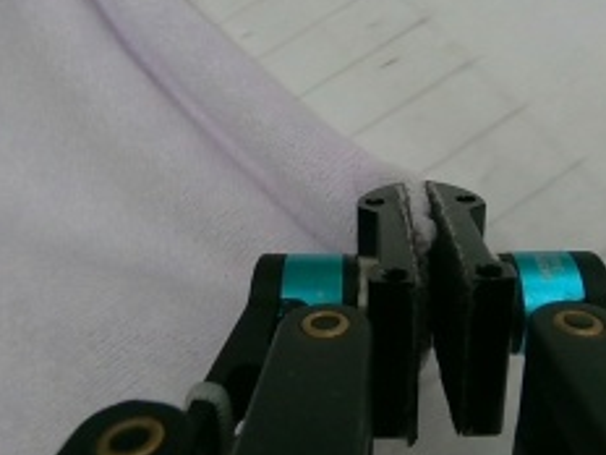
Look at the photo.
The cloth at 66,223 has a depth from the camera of 15.0 cm.
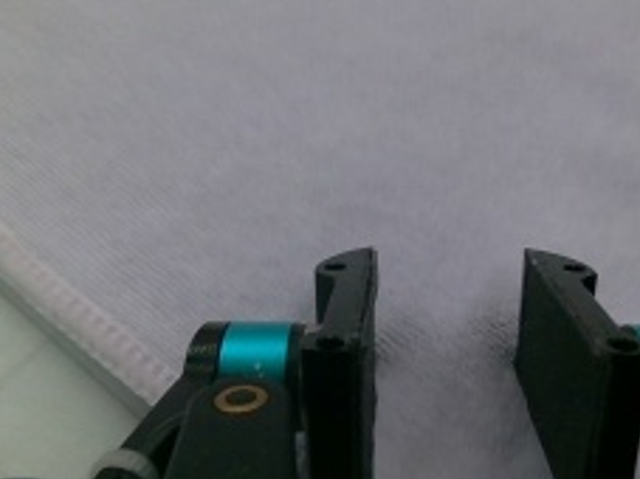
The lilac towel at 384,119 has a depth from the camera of 14.8 cm.
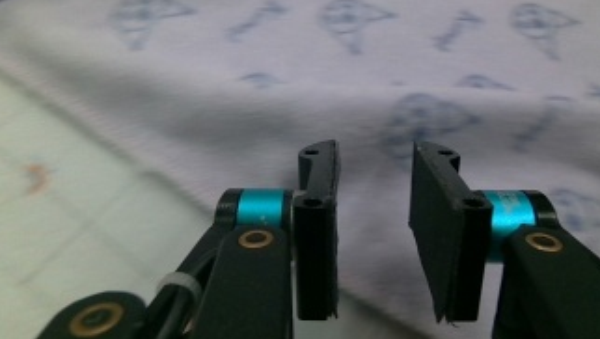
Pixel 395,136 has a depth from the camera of 12.4 cm.
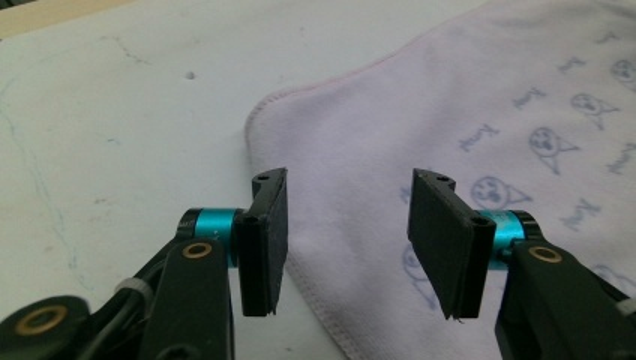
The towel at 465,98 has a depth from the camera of 20.2 cm.
